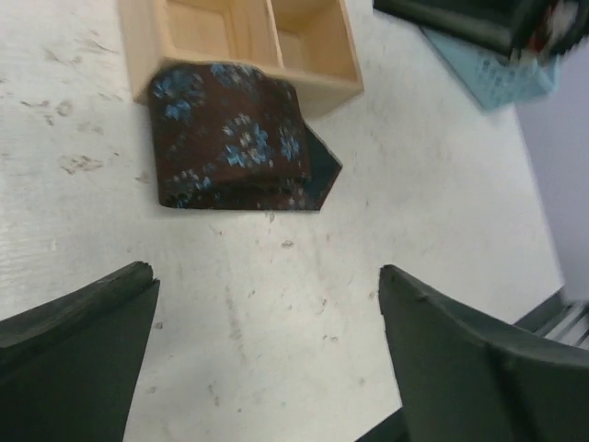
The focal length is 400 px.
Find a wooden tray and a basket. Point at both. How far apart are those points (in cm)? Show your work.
Wooden tray: at (295, 37), depth ≈ 34.3 cm
Basket: at (501, 85), depth ≈ 49.7 cm
Gap across the image ≈ 26.6 cm
Depth gap = 49.7 - 34.3 = 15.4 cm
Straight-line distance = √(gap across the image² + depth gap²) = √(26.6² + 15.4²) = 30.7 cm
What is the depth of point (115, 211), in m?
0.227
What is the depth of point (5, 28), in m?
0.210
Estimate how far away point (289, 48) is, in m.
0.337
